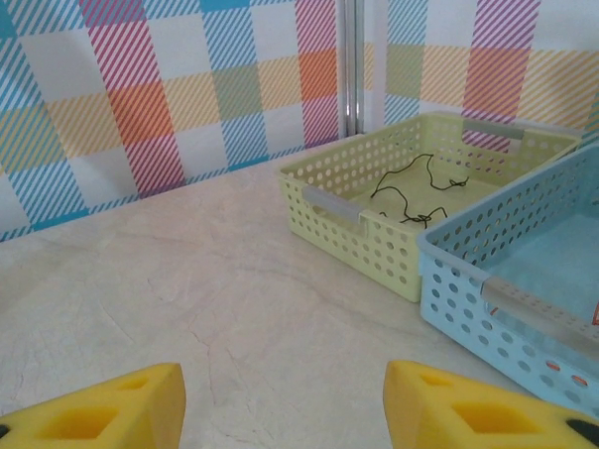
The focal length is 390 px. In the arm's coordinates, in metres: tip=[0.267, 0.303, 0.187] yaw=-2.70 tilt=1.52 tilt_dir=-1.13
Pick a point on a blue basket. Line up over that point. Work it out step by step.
Blue basket: pixel (505, 294)
Going straight down, the gripper lands: below the image
Gap right in the image ≈ 0.131 m
Gap up in the image ≈ 0.124 m
Image right, in the arm's axes = (cos(yaw), sin(yaw)) = (cos(-2.70), sin(-2.70)) = (-0.904, -0.427)
Image up, in the arm's axes = (-sin(yaw), cos(yaw)) = (0.427, -0.904)
Move = gap right * image right + gap up * image up = 0.131 * (-0.904, -0.427) + 0.124 * (0.427, -0.904) = (-0.065, -0.168) m
Target = tip + move = (0.267, 0.303) + (-0.065, -0.168) = (0.202, 0.135) m
Distance to move = sqrt((-0.065)^2 + (-0.168)^2) = 0.180 m
Lined up before moving (within 0.02 m)? 0.180 >= 0.02, so no
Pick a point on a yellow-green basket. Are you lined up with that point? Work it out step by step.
Yellow-green basket: pixel (361, 229)
Going straight down, the gripper lands: below the image
Gap right in the image ≈ 0.067 m
Gap up in the image ≈ 0.254 m
Image right, in the arm's axes = (cos(yaw), sin(yaw)) = (cos(-2.70), sin(-2.70)) = (-0.904, -0.427)
Image up, in the arm's axes = (-sin(yaw), cos(yaw)) = (0.427, -0.904)
Move = gap right * image right + gap up * image up = 0.067 * (-0.904, -0.427) + 0.254 * (0.427, -0.904) = (0.048, -0.258) m
Target = tip + move = (0.267, 0.303) + (0.048, -0.258) = (0.315, 0.045) m
Distance to move = sqrt(0.048^2 + (-0.258)^2) = 0.262 m
Lined up (within 0.02 m)? 0.262 >= 0.02, so no
